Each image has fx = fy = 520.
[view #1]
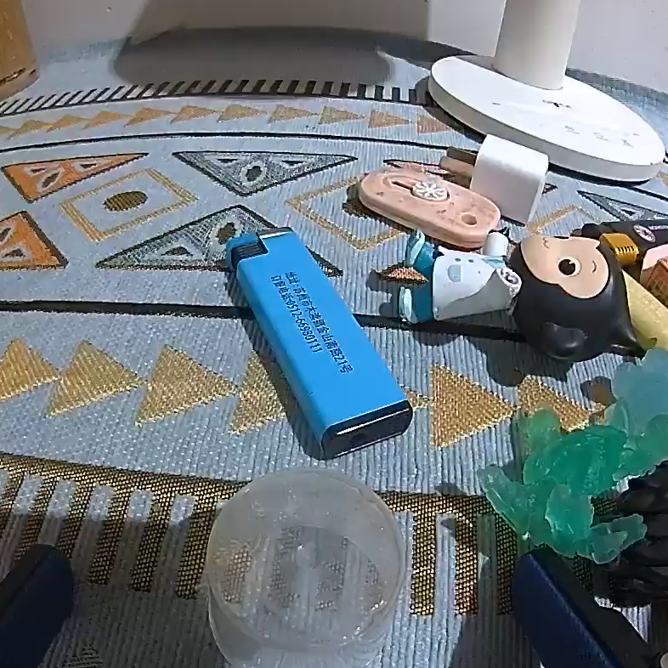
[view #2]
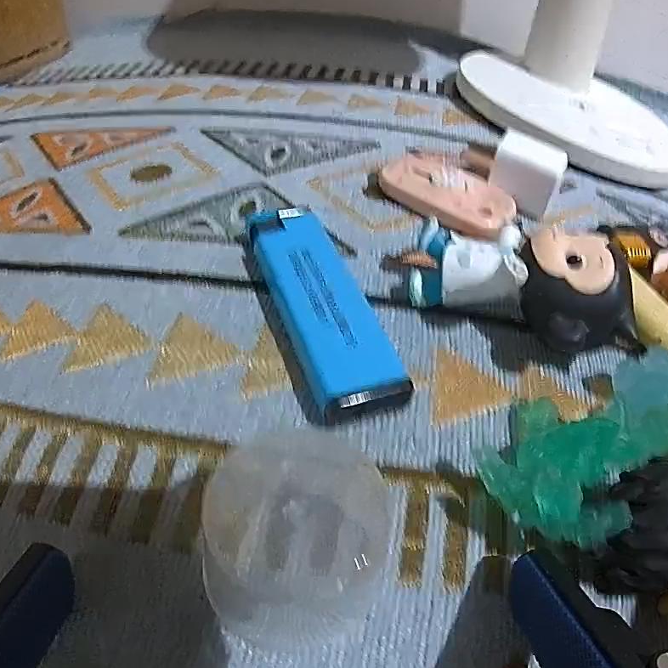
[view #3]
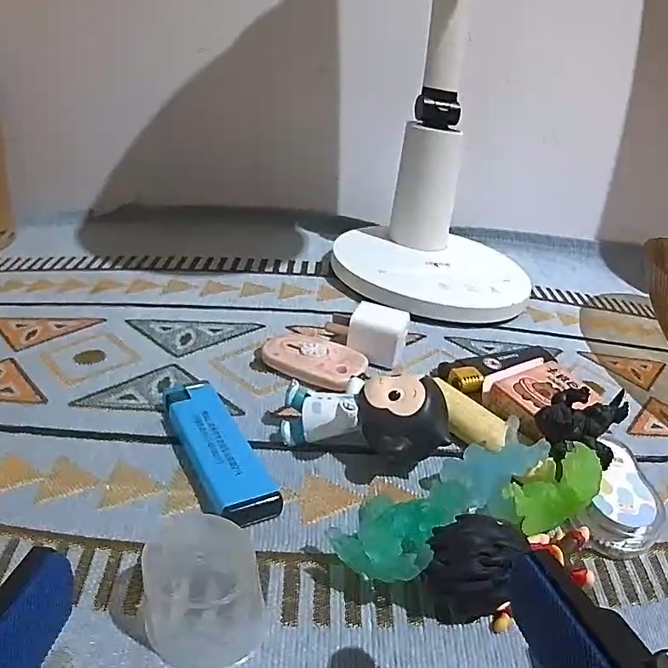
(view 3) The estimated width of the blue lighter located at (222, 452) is 2.8 cm.
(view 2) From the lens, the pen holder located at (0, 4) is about 24.9 cm away.
